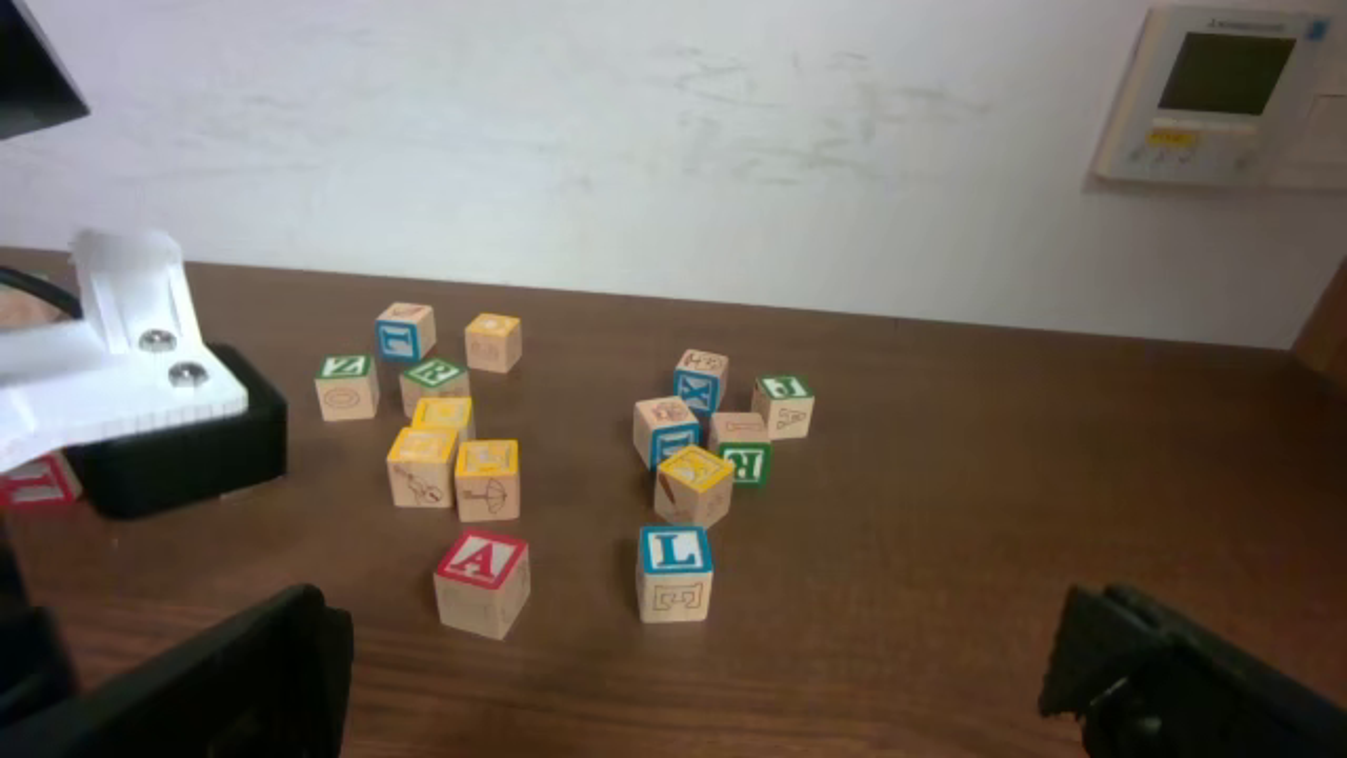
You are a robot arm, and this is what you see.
Input: After turning the picture upside down, would the plain wood-coloured block at column 493, row 335 end up nearer the bottom edge than the wooden cube at column 485, row 567?
(A) yes (B) no
Output: (A)
Input: Using a depth slice that isolates whichever of the plain wood-coloured block at column 493, row 335 and the wooden cube at column 485, row 567 is nearer, would the slice contain the wooden cube at column 485, row 567?
(A) no (B) yes
Output: (B)
Input: Would the wooden cube at column 485, row 567 need a longer hook than the plain wood-coloured block at column 493, row 335 to pull it in to the camera?
(A) yes (B) no
Output: (B)
